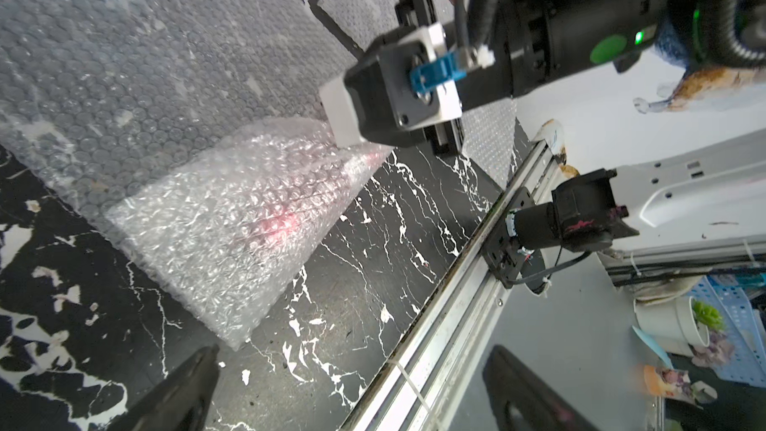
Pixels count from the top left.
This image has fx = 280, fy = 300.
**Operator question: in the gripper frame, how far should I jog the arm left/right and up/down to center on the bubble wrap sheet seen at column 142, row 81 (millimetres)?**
Move 170 millimetres left and 67 millimetres up.

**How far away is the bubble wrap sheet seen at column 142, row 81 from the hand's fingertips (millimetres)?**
I'd put it at 258 millimetres.

